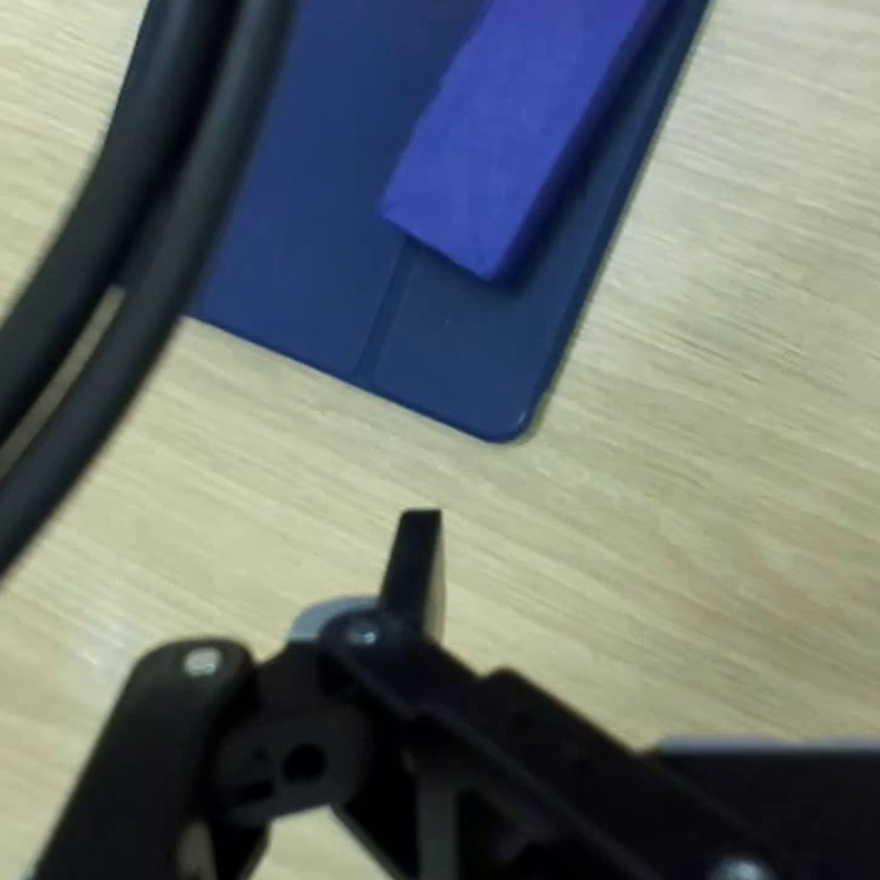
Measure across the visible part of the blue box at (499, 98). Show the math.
True span ≈ 5.0 cm
Edge pixels: (446, 68), (580, 144)
Span in the image = sqrt((580 - 446)^2 + (144 - 68)^2) = 154 px
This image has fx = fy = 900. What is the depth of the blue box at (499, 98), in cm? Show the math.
Distance from the camera = focal length * true span / span in the image = 900 * 5.0 / 154 = 29.2 cm
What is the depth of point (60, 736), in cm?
39.3
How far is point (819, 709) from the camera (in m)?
0.344
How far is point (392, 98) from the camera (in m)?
0.332
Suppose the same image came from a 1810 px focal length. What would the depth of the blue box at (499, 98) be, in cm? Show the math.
Distance from the camera = focal length * true span / span in the image = 1810 * 5.0 / 154 = 58.8 cm
